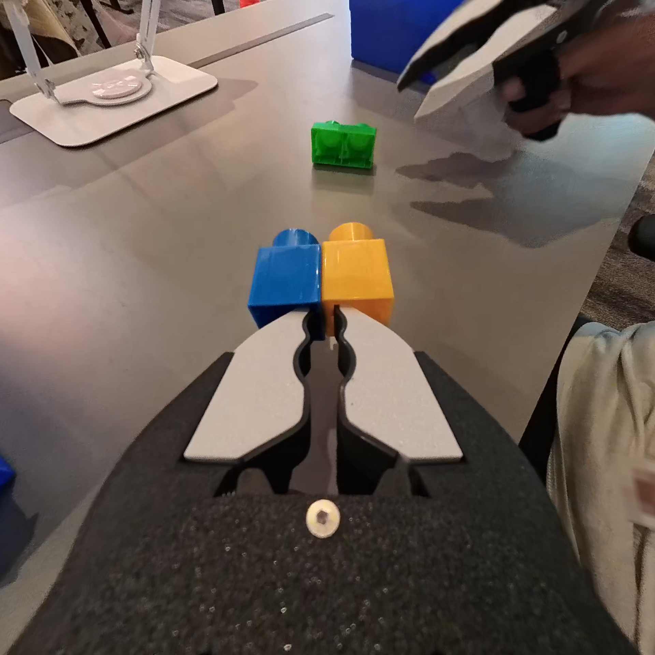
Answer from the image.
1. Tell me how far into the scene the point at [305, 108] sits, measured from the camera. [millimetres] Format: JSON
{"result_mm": 358}
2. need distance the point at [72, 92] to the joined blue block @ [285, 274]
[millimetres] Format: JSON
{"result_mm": 494}
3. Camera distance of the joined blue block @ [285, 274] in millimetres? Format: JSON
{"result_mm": 125}
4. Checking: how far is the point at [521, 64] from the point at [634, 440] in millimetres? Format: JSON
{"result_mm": 319}
